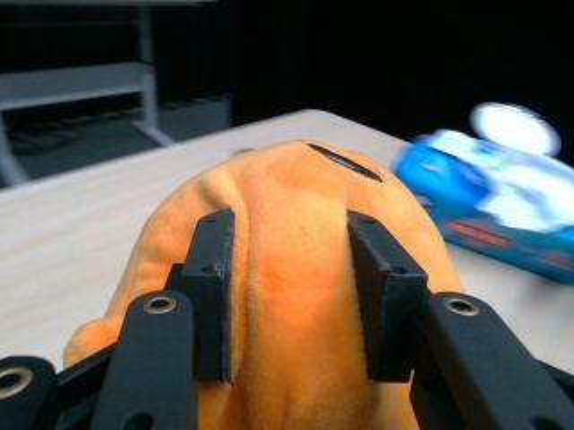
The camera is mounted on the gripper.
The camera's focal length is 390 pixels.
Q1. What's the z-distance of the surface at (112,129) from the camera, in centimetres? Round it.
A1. approx. 213 centimetres

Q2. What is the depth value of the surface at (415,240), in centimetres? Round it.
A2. approx. 12 centimetres

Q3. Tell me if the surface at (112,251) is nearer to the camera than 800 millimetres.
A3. yes

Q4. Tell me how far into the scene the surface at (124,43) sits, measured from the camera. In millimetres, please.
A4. approx. 1851 millimetres

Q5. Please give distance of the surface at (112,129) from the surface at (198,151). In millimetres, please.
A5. approx. 1874 millimetres

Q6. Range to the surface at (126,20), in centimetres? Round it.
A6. approx. 180 centimetres

